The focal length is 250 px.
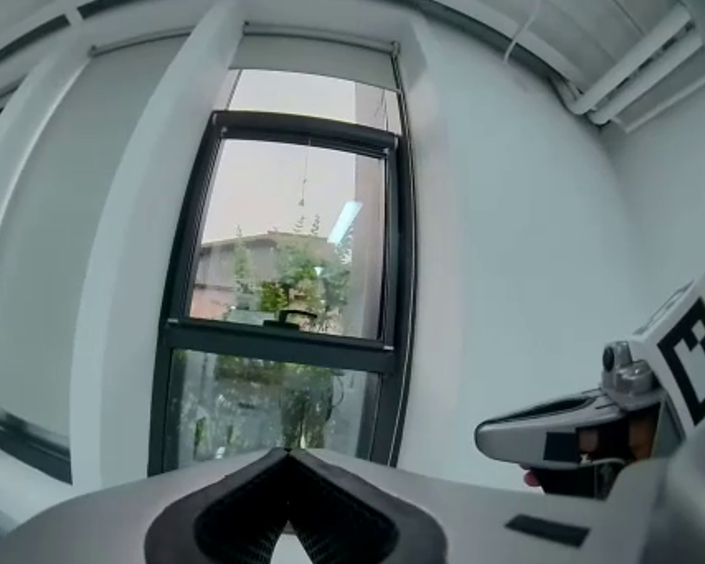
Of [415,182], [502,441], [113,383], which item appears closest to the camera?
[502,441]

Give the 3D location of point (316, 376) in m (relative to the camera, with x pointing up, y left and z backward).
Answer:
(-0.333, 0.119, -0.829)

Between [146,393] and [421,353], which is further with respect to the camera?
[421,353]

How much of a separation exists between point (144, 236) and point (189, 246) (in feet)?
0.690

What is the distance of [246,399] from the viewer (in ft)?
2.430

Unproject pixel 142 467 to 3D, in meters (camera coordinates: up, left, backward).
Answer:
(-0.513, 0.565, -0.411)

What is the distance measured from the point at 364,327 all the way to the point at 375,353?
4.25 inches

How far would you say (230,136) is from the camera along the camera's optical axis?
0.863m

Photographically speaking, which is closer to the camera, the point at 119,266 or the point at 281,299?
the point at 119,266

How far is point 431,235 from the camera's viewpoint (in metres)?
0.837

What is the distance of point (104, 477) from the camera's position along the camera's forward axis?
0.828 feet

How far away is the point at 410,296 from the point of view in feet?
2.666

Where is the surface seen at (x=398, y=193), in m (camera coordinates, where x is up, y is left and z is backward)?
(0.326, -0.175, -0.945)

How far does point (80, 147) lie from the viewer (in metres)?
0.564

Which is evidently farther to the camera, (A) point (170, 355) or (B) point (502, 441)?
(A) point (170, 355)

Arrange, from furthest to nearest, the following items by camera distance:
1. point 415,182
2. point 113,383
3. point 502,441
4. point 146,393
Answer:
point 415,182 → point 146,393 → point 113,383 → point 502,441

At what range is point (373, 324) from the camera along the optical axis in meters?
0.856

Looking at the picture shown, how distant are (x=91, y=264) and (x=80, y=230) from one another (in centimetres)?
36.0

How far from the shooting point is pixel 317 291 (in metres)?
0.841

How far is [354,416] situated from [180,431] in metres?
0.648

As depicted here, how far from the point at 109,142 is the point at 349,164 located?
91.3 centimetres

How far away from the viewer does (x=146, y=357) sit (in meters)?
0.492

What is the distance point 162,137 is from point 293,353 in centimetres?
70.6
